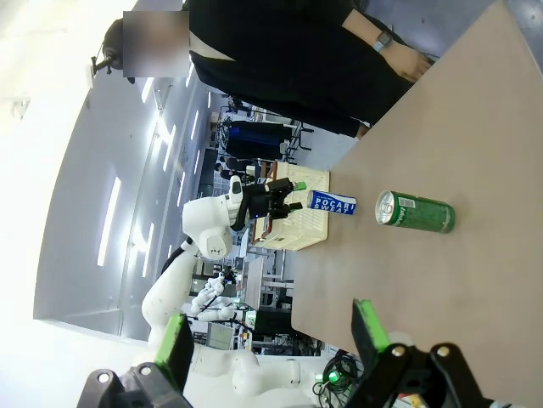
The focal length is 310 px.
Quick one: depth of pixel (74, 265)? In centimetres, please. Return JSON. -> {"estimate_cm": 237.0}
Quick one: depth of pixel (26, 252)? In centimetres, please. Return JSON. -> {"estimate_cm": 177.2}
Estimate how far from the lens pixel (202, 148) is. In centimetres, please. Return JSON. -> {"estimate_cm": 514.0}
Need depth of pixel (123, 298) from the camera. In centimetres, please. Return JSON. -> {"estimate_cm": 355.4}
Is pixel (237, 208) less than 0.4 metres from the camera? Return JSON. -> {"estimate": false}
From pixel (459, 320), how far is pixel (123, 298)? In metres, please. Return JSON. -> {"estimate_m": 3.960}
